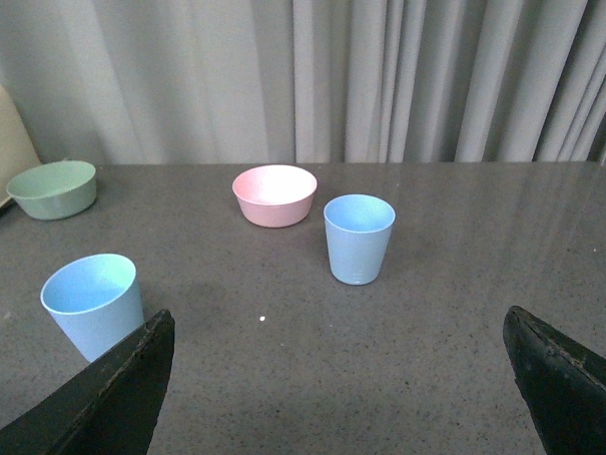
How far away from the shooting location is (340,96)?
27.17 inches

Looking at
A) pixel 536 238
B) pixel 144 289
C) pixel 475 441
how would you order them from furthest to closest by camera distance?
pixel 536 238 > pixel 144 289 > pixel 475 441

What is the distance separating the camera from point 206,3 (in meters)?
0.590

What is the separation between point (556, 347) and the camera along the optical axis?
0.081 meters

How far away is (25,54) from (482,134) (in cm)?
78.5

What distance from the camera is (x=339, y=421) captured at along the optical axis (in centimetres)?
31.9

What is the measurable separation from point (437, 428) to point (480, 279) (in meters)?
0.206

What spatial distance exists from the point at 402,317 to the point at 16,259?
1.566 feet

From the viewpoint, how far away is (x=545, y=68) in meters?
0.630

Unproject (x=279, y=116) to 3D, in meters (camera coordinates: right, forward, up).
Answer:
(-0.040, 0.697, 0.193)

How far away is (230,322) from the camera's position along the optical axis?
410mm

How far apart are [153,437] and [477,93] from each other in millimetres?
680

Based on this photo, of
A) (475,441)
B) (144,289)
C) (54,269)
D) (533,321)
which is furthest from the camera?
(54,269)

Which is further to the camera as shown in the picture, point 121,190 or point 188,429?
point 121,190

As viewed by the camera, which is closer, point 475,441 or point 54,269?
point 475,441

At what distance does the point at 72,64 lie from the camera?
2.161 ft

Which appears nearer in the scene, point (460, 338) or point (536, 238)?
point (460, 338)

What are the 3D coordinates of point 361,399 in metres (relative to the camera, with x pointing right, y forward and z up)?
(0.049, 0.336, -0.145)

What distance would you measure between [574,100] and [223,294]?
2.114ft

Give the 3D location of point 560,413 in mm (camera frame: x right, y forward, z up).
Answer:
(53, 80, -38)

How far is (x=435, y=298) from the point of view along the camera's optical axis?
43.8cm

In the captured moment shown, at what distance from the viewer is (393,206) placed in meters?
0.607

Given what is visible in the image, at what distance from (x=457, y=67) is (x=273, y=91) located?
311 mm
